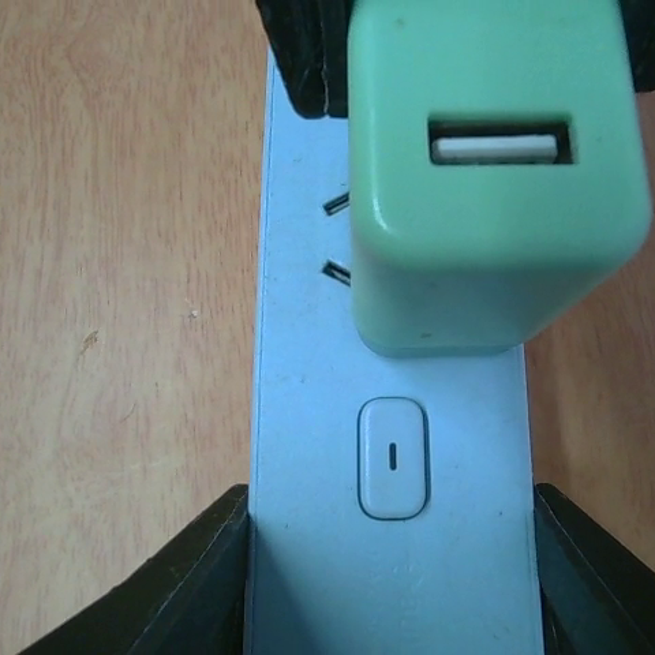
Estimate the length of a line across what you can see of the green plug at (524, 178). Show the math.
Real span ≈ 2.5 cm
Edge pixels: (350, 178), (647, 178)
Apparent span = 647 − 350 = 297 px
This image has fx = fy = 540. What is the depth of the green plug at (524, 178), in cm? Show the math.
Depth = focal length × real span ÷ apparent span = 540 × 2.5 ÷ 297 = 4.5 cm
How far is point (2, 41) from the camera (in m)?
0.14
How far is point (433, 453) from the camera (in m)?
0.08
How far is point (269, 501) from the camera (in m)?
0.08
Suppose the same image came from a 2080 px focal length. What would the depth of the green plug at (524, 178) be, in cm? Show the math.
Depth = focal length × real span ÷ apparent span = 2080 × 2.5 ÷ 297 = 17.5 cm
